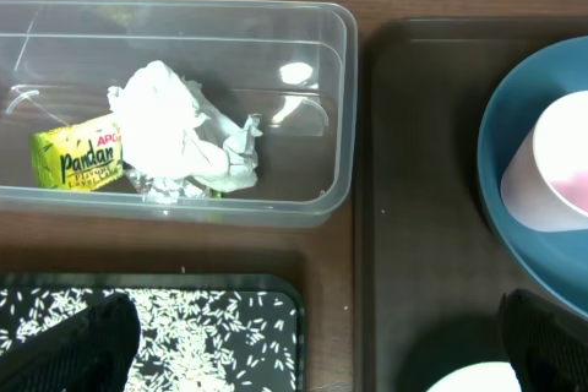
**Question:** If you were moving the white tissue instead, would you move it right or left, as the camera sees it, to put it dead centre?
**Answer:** right

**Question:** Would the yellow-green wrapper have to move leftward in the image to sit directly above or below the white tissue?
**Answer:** no

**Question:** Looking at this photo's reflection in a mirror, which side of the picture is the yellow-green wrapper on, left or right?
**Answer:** right

